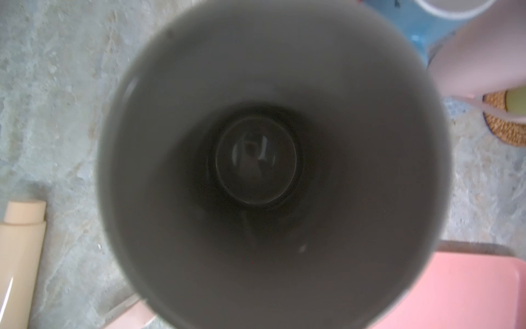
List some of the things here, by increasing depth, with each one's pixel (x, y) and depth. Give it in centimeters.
blue cup: [424, 23]; 12.5 cm
pink plastic object: [134, 313]; 18.0 cm

